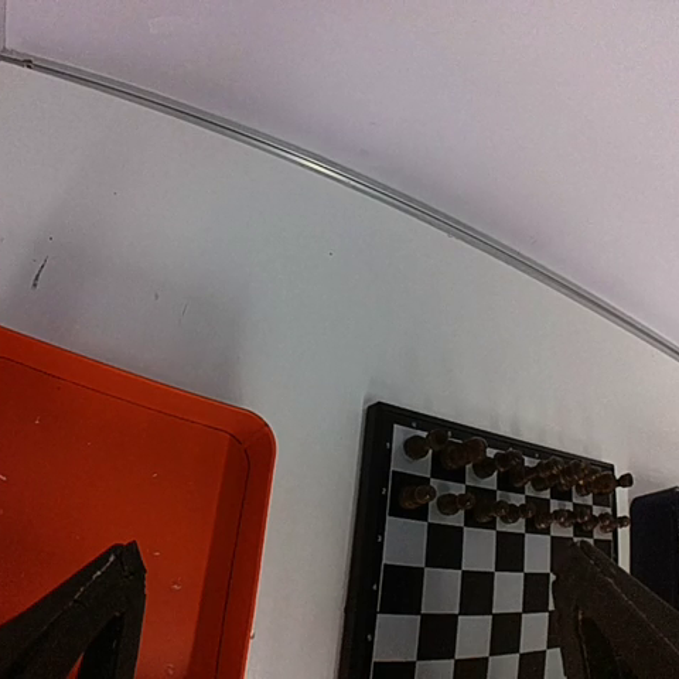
Sorting detections by x ascending, would the board near <450, 593> come after or before an object sitting exactly at the image centre? After
Where would the orange tray near <54, 456> land, bottom or top, once the image is given a quarter-turn clockwise? Top
